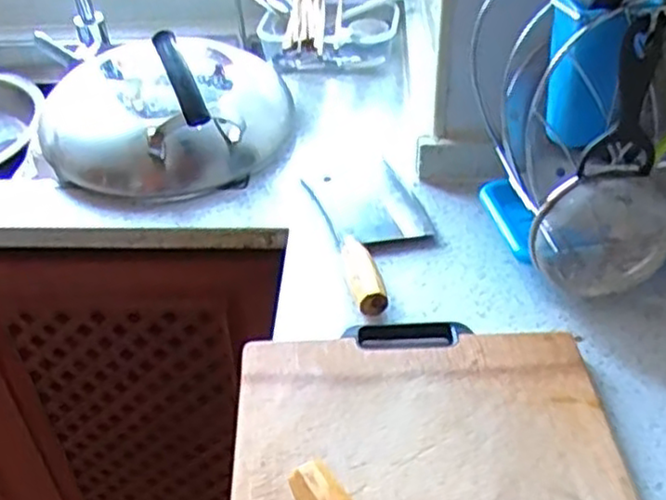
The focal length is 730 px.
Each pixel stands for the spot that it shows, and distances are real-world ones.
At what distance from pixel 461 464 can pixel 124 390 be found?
578 millimetres

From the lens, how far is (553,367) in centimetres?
59.7

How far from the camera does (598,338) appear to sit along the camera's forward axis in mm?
648

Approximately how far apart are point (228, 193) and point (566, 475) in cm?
47.0

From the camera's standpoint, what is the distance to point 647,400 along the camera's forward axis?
1.966ft

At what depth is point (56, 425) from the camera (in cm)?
102.1

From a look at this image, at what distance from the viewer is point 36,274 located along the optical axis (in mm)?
826

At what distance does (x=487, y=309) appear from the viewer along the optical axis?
0.682 metres

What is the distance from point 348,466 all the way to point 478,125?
41.6 centimetres

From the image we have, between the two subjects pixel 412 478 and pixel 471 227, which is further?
pixel 471 227

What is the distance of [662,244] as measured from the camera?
638 mm

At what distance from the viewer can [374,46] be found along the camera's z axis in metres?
1.058

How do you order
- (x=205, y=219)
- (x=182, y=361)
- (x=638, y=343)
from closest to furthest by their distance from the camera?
(x=638, y=343), (x=205, y=219), (x=182, y=361)

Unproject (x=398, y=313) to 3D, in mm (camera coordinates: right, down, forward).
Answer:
(59, 58, 676)

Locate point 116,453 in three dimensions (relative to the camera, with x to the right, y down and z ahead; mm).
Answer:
(-319, 300, 1059)

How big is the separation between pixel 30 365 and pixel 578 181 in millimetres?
714

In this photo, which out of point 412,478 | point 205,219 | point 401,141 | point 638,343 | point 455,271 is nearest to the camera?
point 412,478

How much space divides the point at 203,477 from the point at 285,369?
58.1 cm

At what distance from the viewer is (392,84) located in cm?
104.4

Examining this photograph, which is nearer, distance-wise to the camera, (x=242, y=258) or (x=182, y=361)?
(x=242, y=258)

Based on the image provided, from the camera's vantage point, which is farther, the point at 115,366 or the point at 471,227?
the point at 115,366

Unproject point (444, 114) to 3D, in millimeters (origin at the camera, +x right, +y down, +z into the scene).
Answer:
(121, -148, 800)

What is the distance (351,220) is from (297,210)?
67 mm
